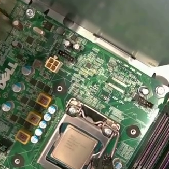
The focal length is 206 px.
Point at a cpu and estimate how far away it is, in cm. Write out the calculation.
Location: (74, 149)
Edge pixels: (65, 164), (83, 132)
Apparent span = √((83 - 65)² + (164 - 132)²) = 37 px
Actual span ≈ 3.3 cm
Distance = focal length · actual span / apparent span = 206 · 3.3 / 37 = 18.4 cm
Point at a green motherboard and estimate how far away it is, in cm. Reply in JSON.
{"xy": [2, 115], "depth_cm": 18.1}
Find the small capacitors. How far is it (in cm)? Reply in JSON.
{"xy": [46, 116], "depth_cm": 17.4}
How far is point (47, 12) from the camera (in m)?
0.186
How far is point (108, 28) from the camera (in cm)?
14.7
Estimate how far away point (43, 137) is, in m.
0.179
